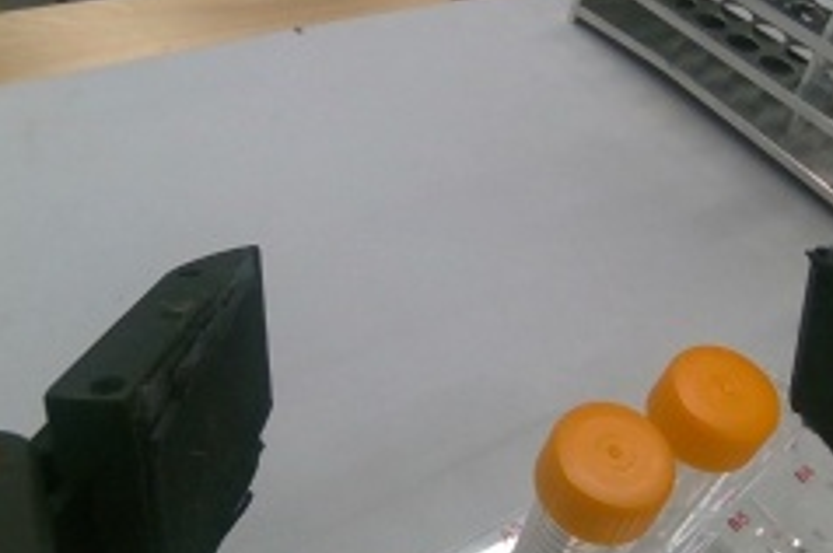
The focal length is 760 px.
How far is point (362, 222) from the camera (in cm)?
32.5
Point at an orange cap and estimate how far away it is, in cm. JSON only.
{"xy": [607, 463], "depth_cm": 12.0}
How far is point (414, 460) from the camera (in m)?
0.251
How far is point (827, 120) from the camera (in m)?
0.363
